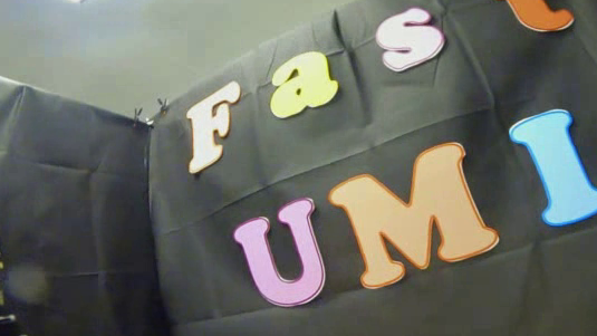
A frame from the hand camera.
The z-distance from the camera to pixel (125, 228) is 1.12 m.
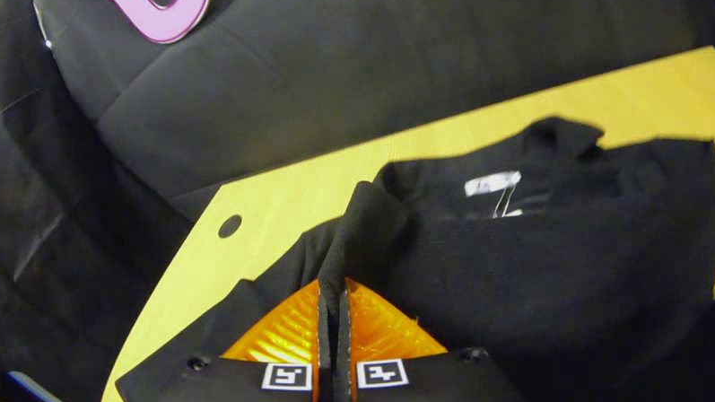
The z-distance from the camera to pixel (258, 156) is 0.59 m.
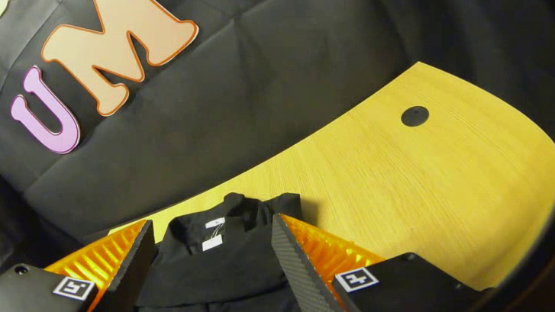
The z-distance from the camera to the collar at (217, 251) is 0.41 m.
